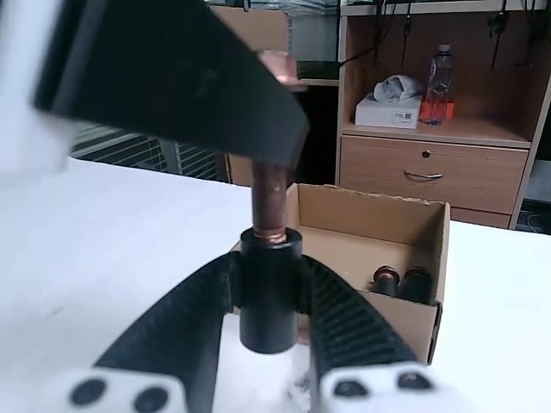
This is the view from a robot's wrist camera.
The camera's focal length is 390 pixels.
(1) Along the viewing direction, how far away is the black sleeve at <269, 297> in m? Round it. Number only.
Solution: 0.13
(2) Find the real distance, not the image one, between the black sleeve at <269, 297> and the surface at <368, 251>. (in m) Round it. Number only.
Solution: 0.27
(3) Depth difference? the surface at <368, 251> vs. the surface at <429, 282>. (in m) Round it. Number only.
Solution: 0.07
